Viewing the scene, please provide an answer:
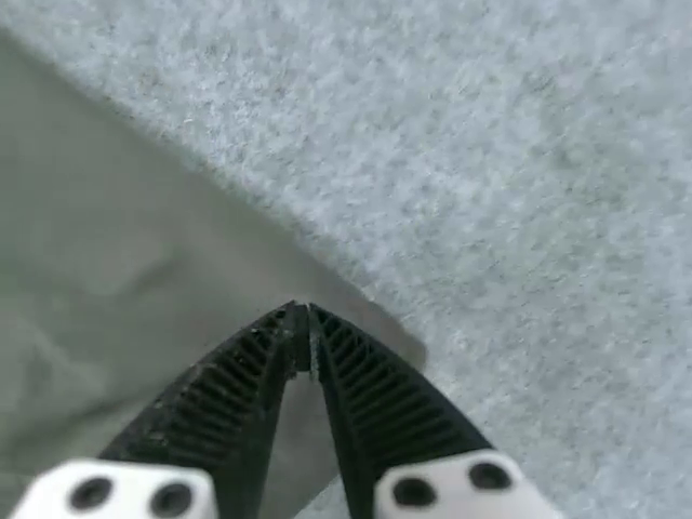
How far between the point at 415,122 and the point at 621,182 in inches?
3.69

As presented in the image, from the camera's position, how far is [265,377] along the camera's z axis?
0.10 m

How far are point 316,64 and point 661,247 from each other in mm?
169

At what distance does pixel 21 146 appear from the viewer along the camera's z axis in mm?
169

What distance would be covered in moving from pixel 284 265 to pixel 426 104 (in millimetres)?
83

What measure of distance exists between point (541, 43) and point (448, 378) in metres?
0.14

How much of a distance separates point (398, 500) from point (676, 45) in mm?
214

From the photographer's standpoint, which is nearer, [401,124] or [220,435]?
[220,435]

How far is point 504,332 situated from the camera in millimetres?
214

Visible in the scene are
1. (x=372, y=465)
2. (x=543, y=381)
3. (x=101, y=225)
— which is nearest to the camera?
(x=372, y=465)

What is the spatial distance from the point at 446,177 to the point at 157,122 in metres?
0.11

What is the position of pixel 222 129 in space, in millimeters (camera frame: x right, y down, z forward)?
(-43, -45, 179)

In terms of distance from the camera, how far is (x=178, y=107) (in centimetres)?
17.5

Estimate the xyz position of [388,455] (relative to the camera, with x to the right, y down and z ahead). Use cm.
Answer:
(0.8, 3.5, 8.4)

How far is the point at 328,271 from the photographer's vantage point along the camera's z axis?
7.72 inches

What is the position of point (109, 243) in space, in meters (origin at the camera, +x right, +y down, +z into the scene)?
(-0.084, -0.003, 0.180)

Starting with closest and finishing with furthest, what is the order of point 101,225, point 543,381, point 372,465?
1. point 372,465
2. point 101,225
3. point 543,381

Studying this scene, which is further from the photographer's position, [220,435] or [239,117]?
[239,117]

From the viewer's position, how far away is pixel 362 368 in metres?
0.11

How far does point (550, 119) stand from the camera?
19.8 cm

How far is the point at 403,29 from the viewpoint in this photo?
18.2 centimetres

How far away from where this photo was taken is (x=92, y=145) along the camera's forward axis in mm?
173

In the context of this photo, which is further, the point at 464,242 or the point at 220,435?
the point at 464,242
